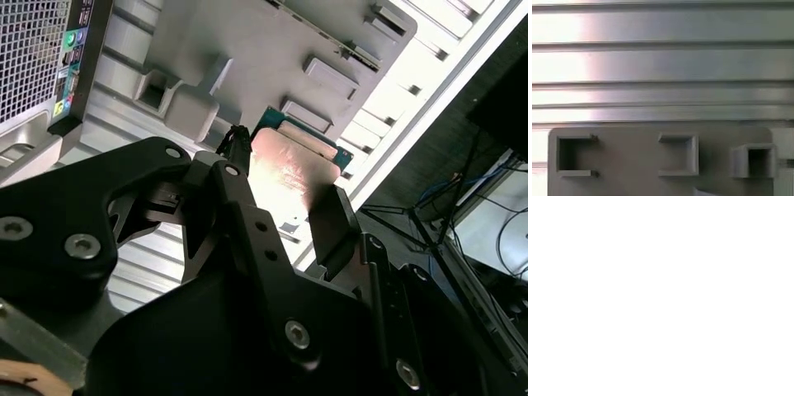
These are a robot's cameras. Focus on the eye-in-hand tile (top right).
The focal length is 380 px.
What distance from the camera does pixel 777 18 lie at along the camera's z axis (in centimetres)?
40.3

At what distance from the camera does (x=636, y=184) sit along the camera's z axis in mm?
360

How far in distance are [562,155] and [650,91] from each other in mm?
107

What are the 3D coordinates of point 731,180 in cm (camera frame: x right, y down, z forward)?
(6.5, 8.0, 36.6)

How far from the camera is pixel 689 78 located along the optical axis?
388 millimetres

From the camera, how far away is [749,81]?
1.285 feet

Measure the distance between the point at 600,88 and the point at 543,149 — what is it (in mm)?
84

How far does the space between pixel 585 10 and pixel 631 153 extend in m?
0.15

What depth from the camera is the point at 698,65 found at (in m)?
0.39

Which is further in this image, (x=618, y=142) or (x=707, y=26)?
(x=707, y=26)

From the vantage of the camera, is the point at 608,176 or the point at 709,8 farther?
the point at 709,8

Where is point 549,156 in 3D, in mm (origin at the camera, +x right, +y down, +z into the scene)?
(-109, 56, 358)

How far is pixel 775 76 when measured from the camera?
1.289 feet

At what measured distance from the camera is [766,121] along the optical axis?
0.39 m

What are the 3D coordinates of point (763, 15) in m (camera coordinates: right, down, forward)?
(0.099, -0.080, 0.403)

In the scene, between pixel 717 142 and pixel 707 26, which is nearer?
pixel 717 142

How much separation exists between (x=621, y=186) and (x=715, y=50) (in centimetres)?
16.4

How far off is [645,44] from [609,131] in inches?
3.73

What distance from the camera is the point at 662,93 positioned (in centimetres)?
38.4

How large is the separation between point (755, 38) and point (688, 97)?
0.09 metres

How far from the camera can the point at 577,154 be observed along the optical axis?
0.36 metres
